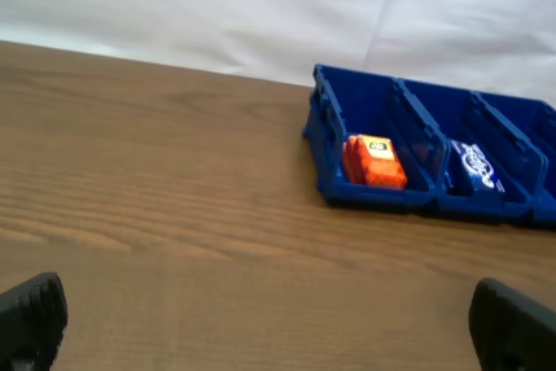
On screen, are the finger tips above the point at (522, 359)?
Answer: Yes.
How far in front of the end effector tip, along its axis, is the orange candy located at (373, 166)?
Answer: The orange candy located at (373, 166) is 275 millimetres ahead.
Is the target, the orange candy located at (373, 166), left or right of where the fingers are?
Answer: Right, I think.
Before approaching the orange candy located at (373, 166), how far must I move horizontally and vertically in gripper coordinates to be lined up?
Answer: Aligning the claw with the orange candy located at (373, 166) in the gripper's own frame takes 88 millimetres right and 115 millimetres down.
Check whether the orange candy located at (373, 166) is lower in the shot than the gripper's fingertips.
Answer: No.
